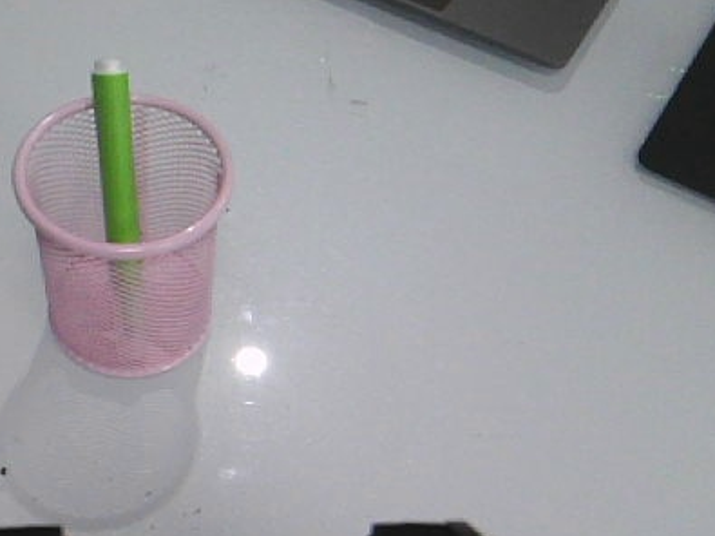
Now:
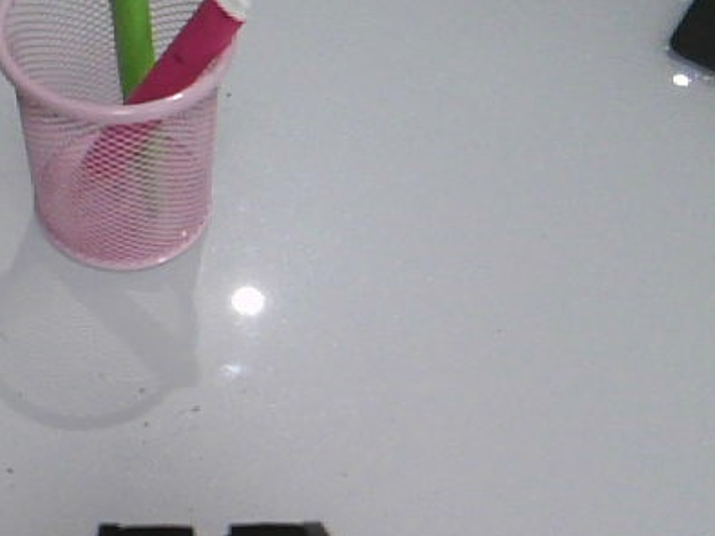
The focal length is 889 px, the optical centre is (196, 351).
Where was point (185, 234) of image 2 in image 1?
[187, 344]
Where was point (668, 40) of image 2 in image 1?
[637, 156]
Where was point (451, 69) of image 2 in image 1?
[434, 184]
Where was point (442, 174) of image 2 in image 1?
[426, 284]
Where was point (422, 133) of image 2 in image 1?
[407, 244]
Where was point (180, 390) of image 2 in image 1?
[183, 493]
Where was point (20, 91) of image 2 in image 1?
[39, 229]
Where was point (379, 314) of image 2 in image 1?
[368, 418]
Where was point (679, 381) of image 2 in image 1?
[650, 483]
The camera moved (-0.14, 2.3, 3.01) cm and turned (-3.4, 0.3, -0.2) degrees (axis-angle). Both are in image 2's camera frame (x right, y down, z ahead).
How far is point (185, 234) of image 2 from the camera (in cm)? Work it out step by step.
Same point in image 1: (187, 344)
Lens distortion: small
Corrected for the turn = (187, 344) rotated by (3.4, -0.3, 0.2) degrees = (182, 291)
Parallax in y = 291 − 234 = 57 px
Pixels from centre = 291 − 351 = -60 px
Depth = (focal length × move down − pixels from centre × move ahead) ÷ parallax = (889 × 2.3 − (-60) × 3.01) ÷ 57 = (2044.7 − (-180.6)) ÷ 57 = 2225.3 ÷ 57 = 39.0 cm
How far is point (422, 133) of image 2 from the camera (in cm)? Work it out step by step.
Same point in image 1: (407, 244)
Lens distortion: small
Corrected for the turn = (407, 244) rotated by (3.4, -0.3, 0.2) degrees = (404, 191)
Parallax in y = 191 − 133 = 58 px
Pixels from centre = 191 − 351 = -160 px
Depth = (focal length × move down − pixels from centre × move ahead) ÷ parallax = (889 × 2.3 − (-160) × 3.01) ÷ 58 = (2044.7 − (-481.6)) ÷ 58 = 2526.3 ÷ 58 = 43.6 cm
